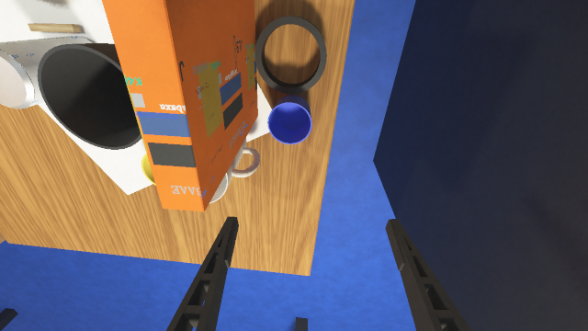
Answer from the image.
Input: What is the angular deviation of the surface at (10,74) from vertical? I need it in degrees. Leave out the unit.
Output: 90
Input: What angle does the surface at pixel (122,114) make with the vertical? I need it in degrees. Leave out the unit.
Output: 6
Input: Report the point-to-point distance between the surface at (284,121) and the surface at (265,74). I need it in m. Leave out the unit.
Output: 0.079
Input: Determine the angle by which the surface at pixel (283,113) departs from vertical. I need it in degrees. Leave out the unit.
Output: 90
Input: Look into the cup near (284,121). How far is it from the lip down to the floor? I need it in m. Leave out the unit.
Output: 0.042
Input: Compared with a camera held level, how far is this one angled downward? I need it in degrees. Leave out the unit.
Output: 59
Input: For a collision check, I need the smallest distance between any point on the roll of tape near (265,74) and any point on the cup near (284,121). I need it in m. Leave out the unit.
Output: 0.006
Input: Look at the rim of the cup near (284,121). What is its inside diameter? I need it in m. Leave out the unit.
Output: 0.057
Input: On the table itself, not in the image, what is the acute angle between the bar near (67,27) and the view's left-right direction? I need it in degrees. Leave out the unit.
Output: 1
